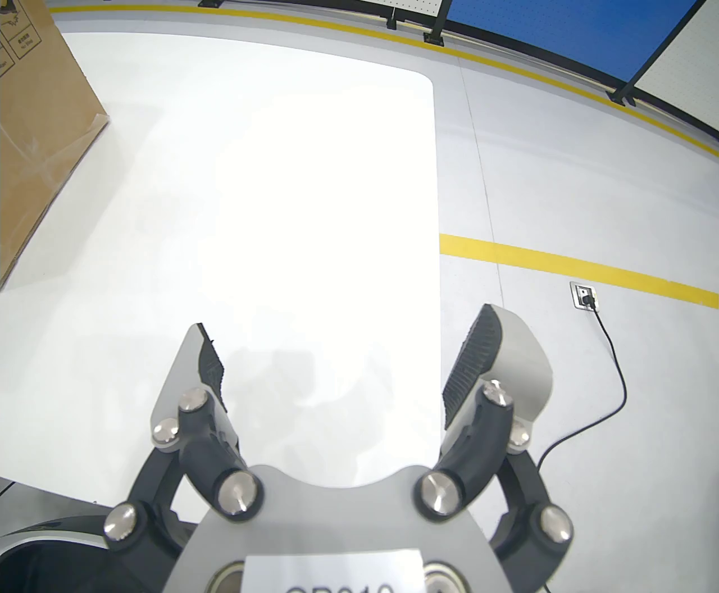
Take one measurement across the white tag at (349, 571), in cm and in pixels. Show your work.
Real size ≈ 3.1 cm
Opposite edges: (244, 571), (423, 571)
Size in the image = 423 − 244 = 179 px
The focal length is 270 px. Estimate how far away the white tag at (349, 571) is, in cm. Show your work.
Distance from the camera = focal length × real size / size in the image = 270 × 3.1 / 179 = 4.7 cm
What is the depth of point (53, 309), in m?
0.215
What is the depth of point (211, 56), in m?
0.357
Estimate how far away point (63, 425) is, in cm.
18.7
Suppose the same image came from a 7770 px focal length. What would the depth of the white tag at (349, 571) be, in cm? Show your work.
Distance from the camera = focal length × real size / size in the image = 7770 × 3.1 / 179 = 134.6 cm
